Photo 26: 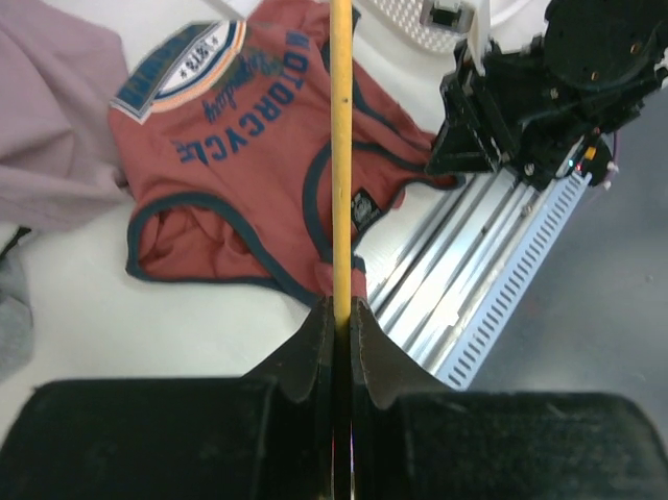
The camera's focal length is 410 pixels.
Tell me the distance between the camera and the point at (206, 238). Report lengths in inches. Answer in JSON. {"estimate_in": 16.3}
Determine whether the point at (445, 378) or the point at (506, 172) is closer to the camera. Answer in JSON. {"estimate": "point at (445, 378)"}
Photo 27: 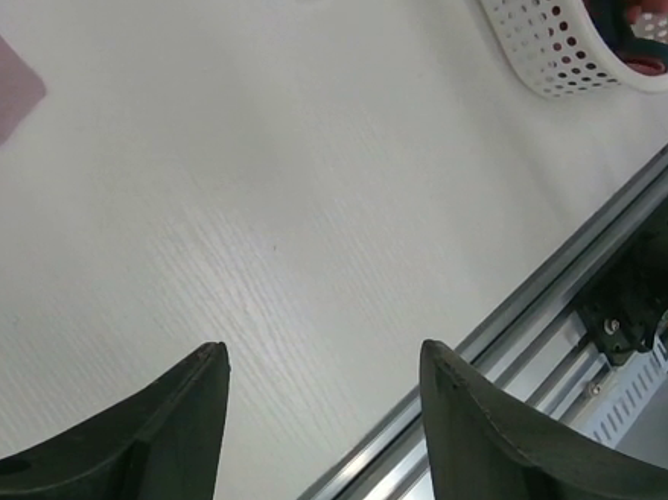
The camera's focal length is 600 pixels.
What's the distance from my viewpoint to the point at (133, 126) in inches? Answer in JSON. {"estimate_in": 12.7}
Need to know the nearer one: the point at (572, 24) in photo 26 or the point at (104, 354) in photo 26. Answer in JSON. {"estimate": "point at (572, 24) in photo 26"}
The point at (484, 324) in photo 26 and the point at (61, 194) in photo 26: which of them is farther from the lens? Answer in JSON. {"estimate": "point at (484, 324) in photo 26"}
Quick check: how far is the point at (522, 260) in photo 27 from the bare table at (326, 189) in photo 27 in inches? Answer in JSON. {"estimate_in": 6.9}
